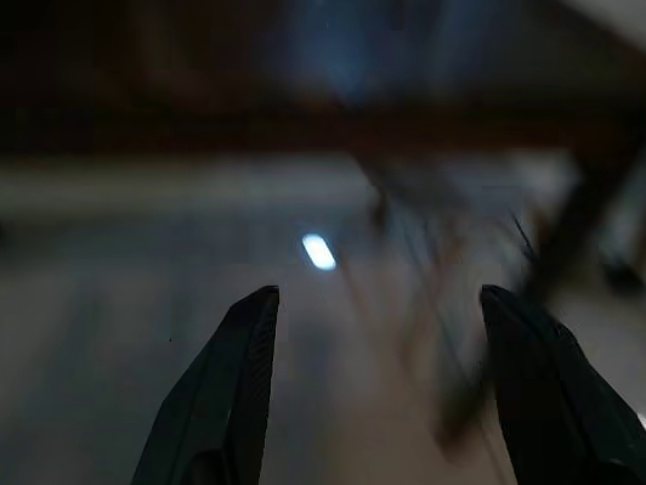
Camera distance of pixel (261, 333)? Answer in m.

Depth: 0.094 m.

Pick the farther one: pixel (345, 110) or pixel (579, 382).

I think pixel (345, 110).

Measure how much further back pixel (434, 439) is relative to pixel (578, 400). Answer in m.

Pixel (434, 439) is 0.824 m farther back.

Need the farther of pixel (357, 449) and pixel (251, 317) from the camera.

Pixel (357, 449) is the farther one.

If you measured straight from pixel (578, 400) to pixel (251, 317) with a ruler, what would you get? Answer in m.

Roughly 0.057 m in a straight line.

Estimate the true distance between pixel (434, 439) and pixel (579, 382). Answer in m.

Roughly 0.902 m.

